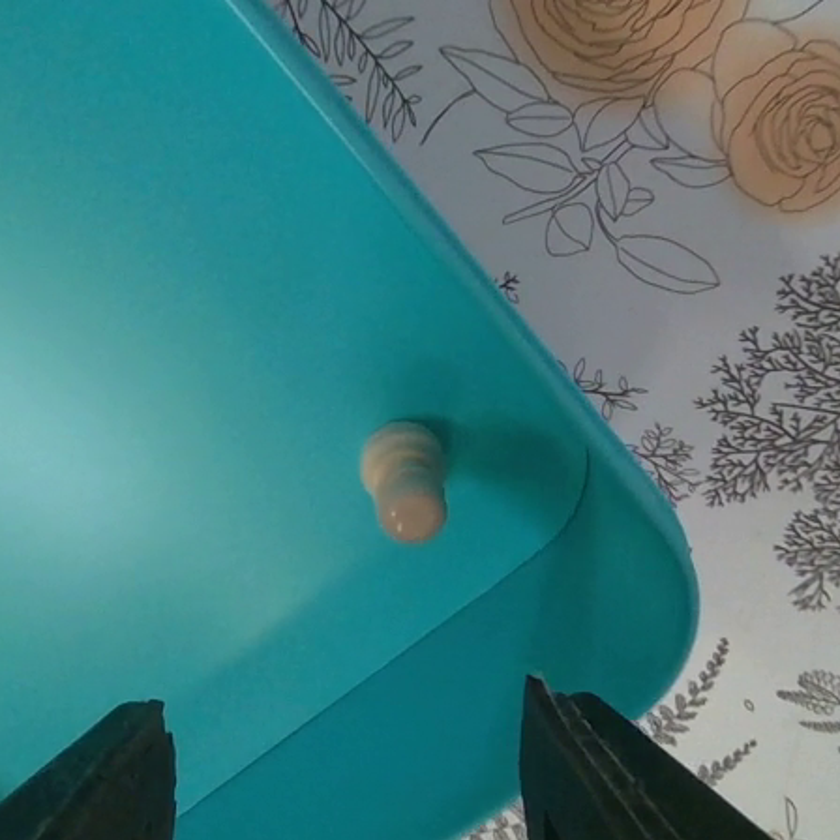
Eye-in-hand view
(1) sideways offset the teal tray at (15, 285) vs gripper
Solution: Left by 6.3cm
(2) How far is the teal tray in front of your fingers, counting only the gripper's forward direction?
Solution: Approximately 6.9cm
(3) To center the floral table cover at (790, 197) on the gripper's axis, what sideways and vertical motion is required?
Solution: Right by 7.4cm, up by 5.2cm
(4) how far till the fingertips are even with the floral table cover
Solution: Approximately 7.7cm
